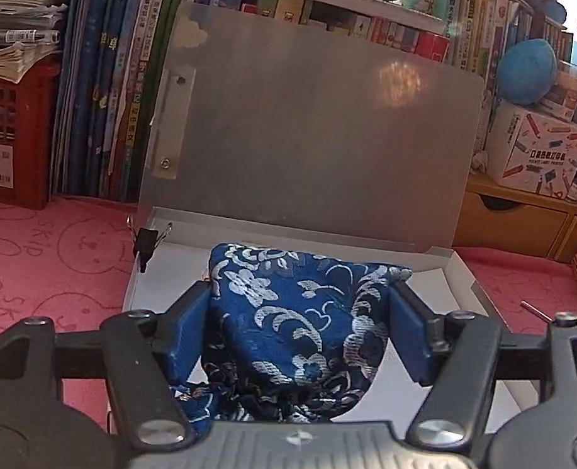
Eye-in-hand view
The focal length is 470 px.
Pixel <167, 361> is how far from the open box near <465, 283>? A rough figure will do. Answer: 15in
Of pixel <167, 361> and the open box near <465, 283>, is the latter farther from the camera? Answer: yep
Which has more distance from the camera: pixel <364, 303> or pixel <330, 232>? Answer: pixel <330, 232>
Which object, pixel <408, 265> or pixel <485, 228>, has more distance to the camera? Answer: pixel <485, 228>
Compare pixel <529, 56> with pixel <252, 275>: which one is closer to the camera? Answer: pixel <252, 275>
